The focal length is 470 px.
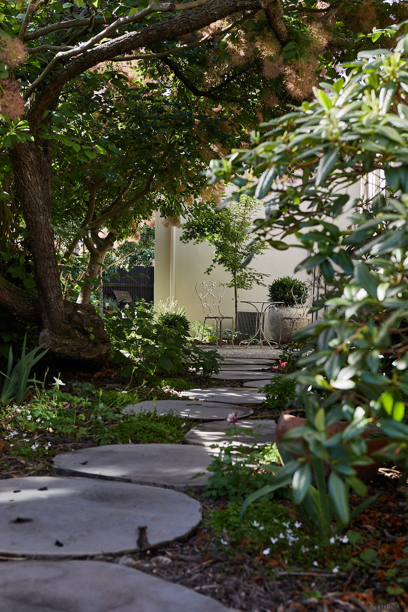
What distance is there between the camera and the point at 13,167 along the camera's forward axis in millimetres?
2865

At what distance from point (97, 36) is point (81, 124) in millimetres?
1052

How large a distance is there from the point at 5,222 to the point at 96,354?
1050mm

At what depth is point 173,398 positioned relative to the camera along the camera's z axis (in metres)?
3.00

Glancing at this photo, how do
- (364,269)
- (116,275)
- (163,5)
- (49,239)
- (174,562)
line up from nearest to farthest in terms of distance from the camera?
1. (364,269)
2. (174,562)
3. (163,5)
4. (49,239)
5. (116,275)

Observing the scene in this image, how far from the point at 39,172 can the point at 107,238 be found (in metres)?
2.20

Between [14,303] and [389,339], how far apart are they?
2643mm

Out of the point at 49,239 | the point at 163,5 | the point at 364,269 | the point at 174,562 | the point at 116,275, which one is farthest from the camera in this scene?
the point at 116,275

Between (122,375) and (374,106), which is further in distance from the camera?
(122,375)

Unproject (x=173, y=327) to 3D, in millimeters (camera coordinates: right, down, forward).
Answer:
(-455, 312, 6871)

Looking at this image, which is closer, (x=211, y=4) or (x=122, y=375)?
(x=211, y=4)

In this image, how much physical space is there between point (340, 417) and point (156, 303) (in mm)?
9086

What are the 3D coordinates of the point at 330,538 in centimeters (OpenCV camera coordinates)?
(31, 57, 114)

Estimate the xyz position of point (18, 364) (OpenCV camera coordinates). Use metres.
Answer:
(-1.01, 0.32, 2.54)

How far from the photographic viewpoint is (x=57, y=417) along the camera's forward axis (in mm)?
2240

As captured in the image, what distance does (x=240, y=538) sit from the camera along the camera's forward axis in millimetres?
1178

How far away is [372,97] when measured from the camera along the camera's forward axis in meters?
1.07

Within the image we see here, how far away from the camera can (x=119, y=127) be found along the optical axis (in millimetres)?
4535

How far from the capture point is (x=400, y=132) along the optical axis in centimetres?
107

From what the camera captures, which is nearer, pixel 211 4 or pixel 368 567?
pixel 368 567

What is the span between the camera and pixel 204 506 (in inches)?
54.7

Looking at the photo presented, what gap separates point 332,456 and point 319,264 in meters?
0.46

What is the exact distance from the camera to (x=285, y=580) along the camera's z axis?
1.02m
